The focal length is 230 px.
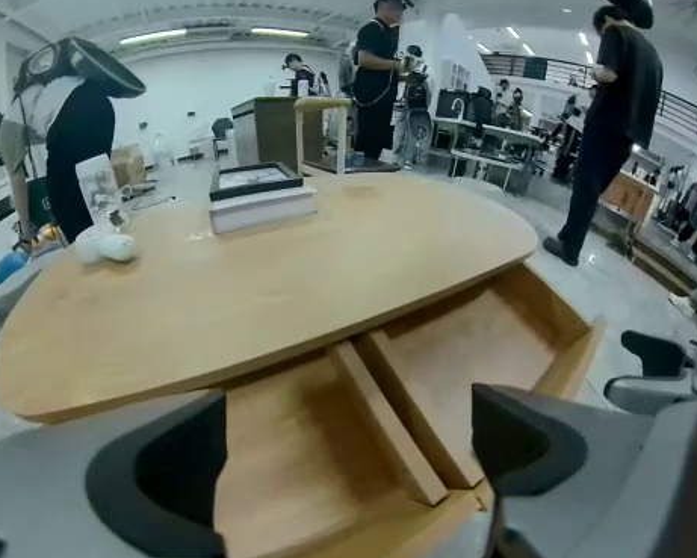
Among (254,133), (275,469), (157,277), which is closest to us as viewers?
(275,469)

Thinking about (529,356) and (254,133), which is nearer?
(529,356)

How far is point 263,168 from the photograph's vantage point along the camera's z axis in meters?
0.475

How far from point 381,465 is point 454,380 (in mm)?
136

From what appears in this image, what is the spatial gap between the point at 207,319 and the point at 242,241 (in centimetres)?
14.1

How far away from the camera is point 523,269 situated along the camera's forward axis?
0.351 meters

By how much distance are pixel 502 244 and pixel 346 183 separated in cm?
37.4

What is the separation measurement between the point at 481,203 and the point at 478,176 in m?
2.951

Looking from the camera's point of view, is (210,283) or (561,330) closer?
(210,283)

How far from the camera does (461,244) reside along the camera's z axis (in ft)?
0.995

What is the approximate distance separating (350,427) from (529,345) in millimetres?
309

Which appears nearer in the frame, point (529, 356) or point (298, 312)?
point (298, 312)

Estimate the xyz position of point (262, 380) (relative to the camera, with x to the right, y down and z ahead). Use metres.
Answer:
(-0.101, 0.118, 0.245)

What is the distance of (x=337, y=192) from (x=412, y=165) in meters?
2.906

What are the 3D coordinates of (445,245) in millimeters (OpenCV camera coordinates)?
(132, -46, 297)

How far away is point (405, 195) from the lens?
47.5 cm

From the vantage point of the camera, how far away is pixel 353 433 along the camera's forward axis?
0.209 m

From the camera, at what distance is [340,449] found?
196 millimetres

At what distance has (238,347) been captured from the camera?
0.160 m

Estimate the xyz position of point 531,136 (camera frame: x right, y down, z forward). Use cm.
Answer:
(213.8, -167.7, 198.4)

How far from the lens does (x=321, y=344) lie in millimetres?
180

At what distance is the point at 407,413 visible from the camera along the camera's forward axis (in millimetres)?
190

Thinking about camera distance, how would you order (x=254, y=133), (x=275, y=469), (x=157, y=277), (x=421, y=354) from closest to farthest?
(x=275, y=469)
(x=157, y=277)
(x=421, y=354)
(x=254, y=133)
